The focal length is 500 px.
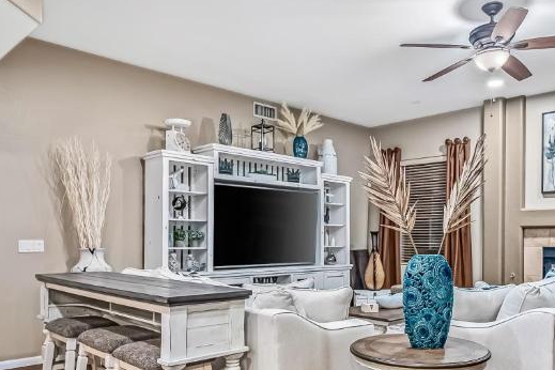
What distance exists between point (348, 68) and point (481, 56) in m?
1.69

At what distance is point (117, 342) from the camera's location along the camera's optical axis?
2.56m

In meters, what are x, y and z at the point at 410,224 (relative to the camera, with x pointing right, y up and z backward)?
(0.57, -0.17, -2.05)

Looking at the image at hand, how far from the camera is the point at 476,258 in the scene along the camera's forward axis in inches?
240

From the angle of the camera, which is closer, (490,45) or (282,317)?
(282,317)

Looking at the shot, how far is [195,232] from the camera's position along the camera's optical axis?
16.7 feet

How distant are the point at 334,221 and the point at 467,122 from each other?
7.25 feet

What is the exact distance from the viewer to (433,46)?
11.8 feet

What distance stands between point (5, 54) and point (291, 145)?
3301 millimetres

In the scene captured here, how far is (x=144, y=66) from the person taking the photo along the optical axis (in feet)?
17.1

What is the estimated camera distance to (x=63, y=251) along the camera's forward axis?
457 centimetres

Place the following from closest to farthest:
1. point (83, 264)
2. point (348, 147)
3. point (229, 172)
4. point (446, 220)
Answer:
point (446, 220)
point (83, 264)
point (229, 172)
point (348, 147)

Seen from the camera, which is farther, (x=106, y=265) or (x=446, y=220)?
(x=106, y=265)

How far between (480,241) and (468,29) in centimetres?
306

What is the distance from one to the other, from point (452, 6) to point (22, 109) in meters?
3.59

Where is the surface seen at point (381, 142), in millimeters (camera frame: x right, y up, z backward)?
(1606, 624, -7523)

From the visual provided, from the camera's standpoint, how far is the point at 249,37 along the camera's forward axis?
171 inches

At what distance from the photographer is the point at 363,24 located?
3995 mm

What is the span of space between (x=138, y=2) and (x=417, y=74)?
284 cm

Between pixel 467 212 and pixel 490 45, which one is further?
pixel 490 45

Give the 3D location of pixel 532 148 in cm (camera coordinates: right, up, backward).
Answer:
(308, 44, -577)

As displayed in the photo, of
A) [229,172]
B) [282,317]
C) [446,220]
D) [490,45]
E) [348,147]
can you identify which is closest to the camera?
[446,220]

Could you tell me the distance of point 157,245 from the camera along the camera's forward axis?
4.73 meters
